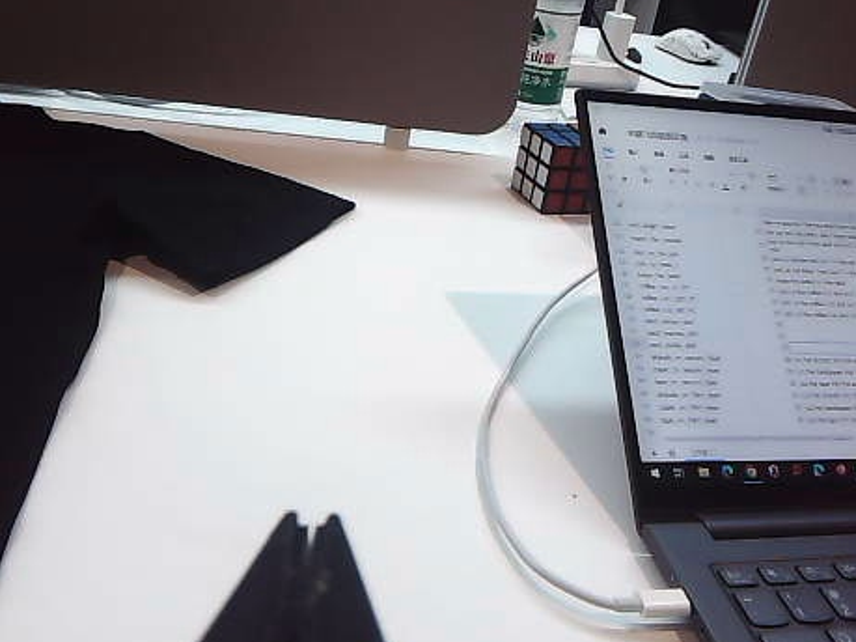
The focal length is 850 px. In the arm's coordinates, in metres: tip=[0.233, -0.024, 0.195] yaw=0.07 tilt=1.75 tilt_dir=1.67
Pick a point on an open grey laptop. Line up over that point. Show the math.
Open grey laptop: pixel (789, 353)
Where the gripper would land: below the image
Error right in the image ~ 0.204 m
Error up in the image ~ 0.277 m
Image right, in the arm's axes = (cos(yaw), sin(yaw)) = (cos(0.07), sin(0.07)) = (0.998, 0.070)
Image up, in the arm's axes = (-sin(yaw), cos(yaw)) = (-0.070, 0.998)
Move = error right * image right + error up * image up = 0.204 * (0.998, 0.070) + 0.277 * (-0.070, 0.998) = (0.184, 0.291) m
New position = tip + move = (0.233, -0.024) + (0.184, 0.291) = (0.417, 0.267) m
Length of the move = sqrt(0.184**2 + 0.291**2) = 0.344 m
Lined up before the move (within 0.02 m)? 0.344 >= 0.02, so no
